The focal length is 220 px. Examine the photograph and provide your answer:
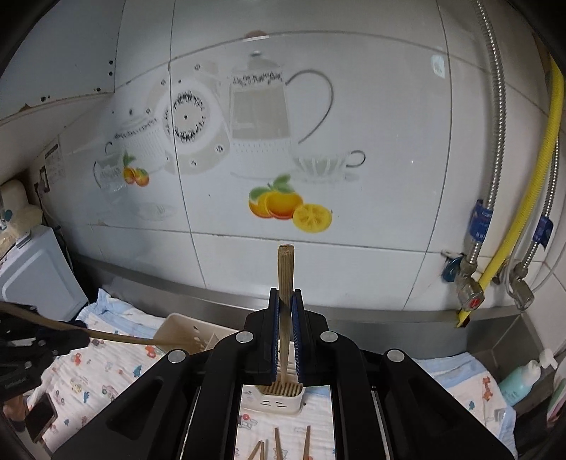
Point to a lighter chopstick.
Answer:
[285,269]

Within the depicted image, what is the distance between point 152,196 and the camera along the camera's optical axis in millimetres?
286

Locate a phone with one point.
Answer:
(39,418)

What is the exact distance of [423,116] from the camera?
0.537 feet

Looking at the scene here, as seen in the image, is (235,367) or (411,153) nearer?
(235,367)

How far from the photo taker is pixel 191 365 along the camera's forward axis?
2.58 inches

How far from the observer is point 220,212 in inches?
10.85

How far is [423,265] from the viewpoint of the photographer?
250 mm

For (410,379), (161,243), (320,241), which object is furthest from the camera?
(161,243)

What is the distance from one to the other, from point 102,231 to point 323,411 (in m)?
0.560

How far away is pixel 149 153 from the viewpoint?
250mm

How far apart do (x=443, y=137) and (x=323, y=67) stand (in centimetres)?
14.7

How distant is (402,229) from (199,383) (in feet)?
0.826

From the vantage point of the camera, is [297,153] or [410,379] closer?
[410,379]

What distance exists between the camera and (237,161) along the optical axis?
0.236 meters

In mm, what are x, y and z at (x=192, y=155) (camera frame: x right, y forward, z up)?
(-113, 242, 106)

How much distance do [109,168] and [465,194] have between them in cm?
53.7

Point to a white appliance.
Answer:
[32, 280]

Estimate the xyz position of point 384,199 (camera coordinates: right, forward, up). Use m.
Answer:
(0.114, 0.221, 0.046)

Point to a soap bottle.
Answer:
(520, 379)

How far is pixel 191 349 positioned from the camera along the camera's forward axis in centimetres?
27.5
